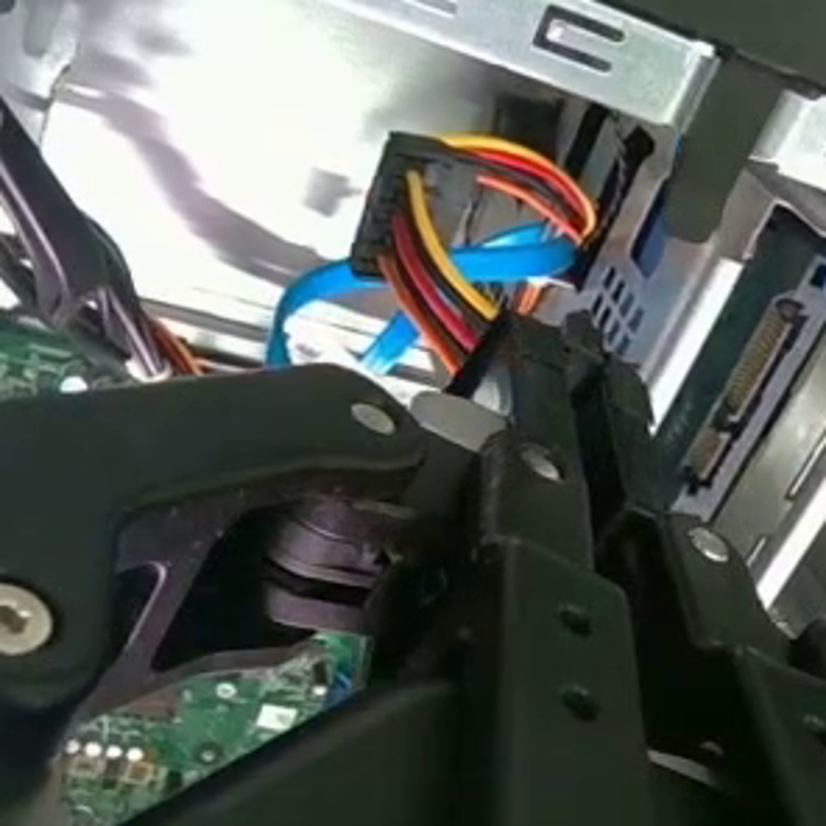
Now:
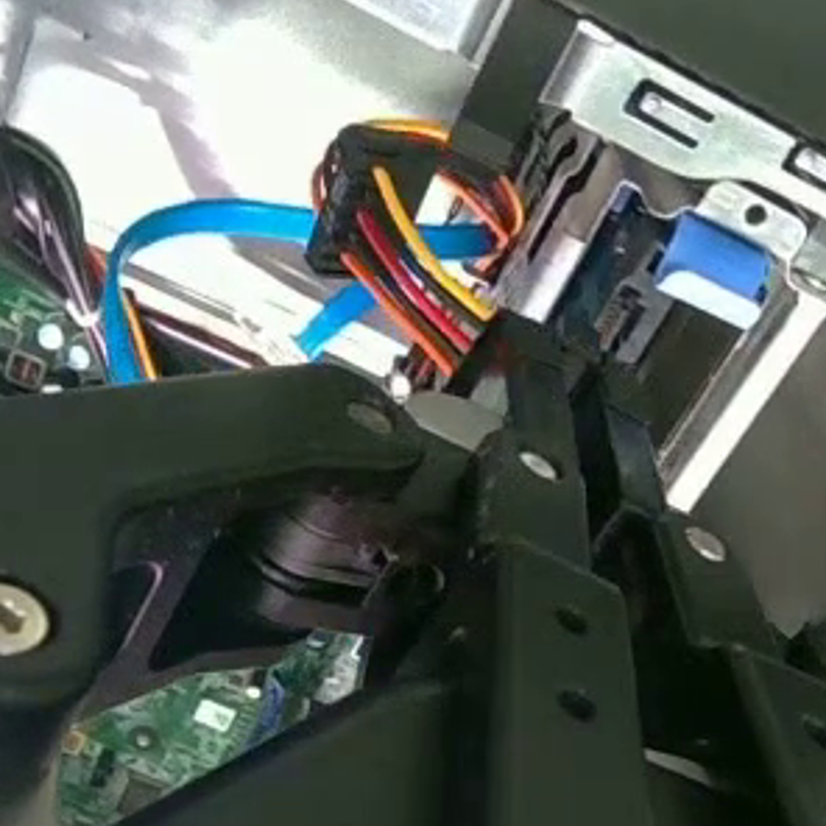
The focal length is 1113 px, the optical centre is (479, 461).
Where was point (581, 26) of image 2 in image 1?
[792, 87]
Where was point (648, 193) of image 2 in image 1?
[805, 211]
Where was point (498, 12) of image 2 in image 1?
[706, 81]
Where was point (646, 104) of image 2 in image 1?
out of view
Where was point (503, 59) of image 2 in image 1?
[715, 126]
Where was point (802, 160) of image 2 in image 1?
out of view
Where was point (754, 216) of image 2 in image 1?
out of view
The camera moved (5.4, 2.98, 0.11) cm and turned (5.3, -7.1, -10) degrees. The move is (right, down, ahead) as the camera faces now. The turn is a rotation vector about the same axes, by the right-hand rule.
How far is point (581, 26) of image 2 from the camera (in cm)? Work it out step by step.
Same point in image 1: (792, 87)
Lens distortion: small
Without the rotation = (792, 87) rotated by (-5.3, 7.1, 10) degrees = (990, 256)
Disparity in x = 990 - 581 = 409 px
Pixels from centre = 990 - 479 = 511 px
Depth = (focal length * move right - pixels from centre * move ahead) / disparity = (1113 * 5.4 - 511 * 0.11) / 409 = (6010.2 - 56.21) / 409 = 5953.99 / 409 = 14.6 cm
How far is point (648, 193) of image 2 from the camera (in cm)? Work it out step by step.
Same point in image 1: (805, 211)
Lens distortion: small
Without the rotation = (805, 211) rotated by (-5.3, 7.1, 10) degrees = (986, 382)
Disparity in x = 986 - 648 = 338 px
Pixels from centre = 986 - 479 = 507 px
Depth = (focal length * move right - pixels from centre * move ahead) / disparity = (1113 * 5.4 - 507 * 0.11) / 338 = (6010.2 - 55.77) / 338 = 5954.43 / 338 = 17.6 cm
